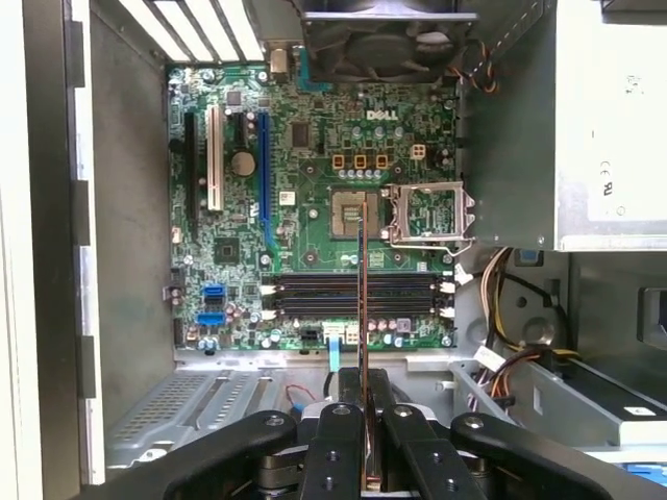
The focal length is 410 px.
Question: Okay, how far behind the surface at <95, 317> does the surface at <270, 110> sit? Measure in cm. Just the number.
Answer: 14.4

Question: Would you say the surface at <8, 372> is behind the surface at <554, 98>, depth-wise, from the camera's view? Return a boolean.
Answer: True

Question: Give the depth of the surface at <155, 263> relative to the camera. Measure in cm. Just the number.
Answer: 32.8

Question: Taking 67 cm as the threshold, is the surface at <248, 370> beyond it from the camera? Return a boolean.
Answer: False

Question: What distance is the surface at <369, 220> from the camera at? Measure in cm. Just the number.
Answer: 35.0

Question: The surface at <270, 110> to the surface at <8, 372>, how far? Measure in cm. Just the number.
Answer: 32.8

Question: how far between the surface at <369, 220> and the surface at <554, 98>
Measure in cm. Just the number.
Answer: 17.0

